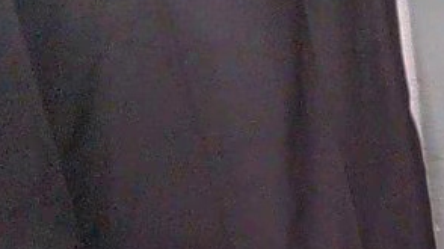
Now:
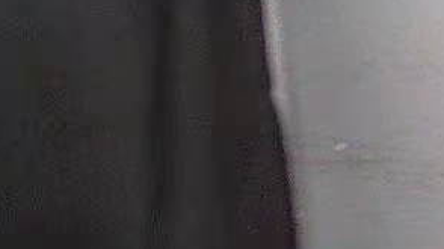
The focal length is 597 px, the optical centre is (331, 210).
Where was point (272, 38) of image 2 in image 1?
[406, 51]
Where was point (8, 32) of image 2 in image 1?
[162, 64]
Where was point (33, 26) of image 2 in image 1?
[184, 56]
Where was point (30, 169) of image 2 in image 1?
[183, 192]
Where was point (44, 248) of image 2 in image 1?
out of view
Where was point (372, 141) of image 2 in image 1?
out of view
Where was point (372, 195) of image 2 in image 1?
out of view
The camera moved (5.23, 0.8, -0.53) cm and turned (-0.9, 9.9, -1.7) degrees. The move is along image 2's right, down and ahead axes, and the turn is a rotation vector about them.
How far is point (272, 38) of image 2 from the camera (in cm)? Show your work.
Same point in image 1: (406, 51)
Lens distortion: small
Corrected for the turn = (406, 51) rotated by (0.9, -9.9, 1.7) degrees = (307, 43)
Disparity in x = 307 − 272 = 35 px
Pixels from centre = 307 − 331 = -24 px
Depth = (focal length × move right − pixels from centre × move ahead) ÷ disparity = (597 × 5.23 − (-24) × (-0.53)) ÷ 35 = (3122.31 − 12.72) ÷ 35 = 3109.59 ÷ 35 = 88.8 cm
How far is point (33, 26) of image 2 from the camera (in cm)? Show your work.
Same point in image 1: (184, 56)
Lens distortion: small
Corrected for the turn = (184, 56) rotated by (0.9, -9.9, 1.7) degrees = (73, 30)
Disparity in x = 73 − 33 = 40 px
Pixels from centre = 73 − 331 = -258 px
Depth = (focal length × move right − pixels from centre × move ahead) ÷ disparity = (597 × 5.23 − (-258) × (-0.53)) ÷ 40 = (3122.31 − 136.74) ÷ 40 = 2985.57 ÷ 40 = 74.6 cm
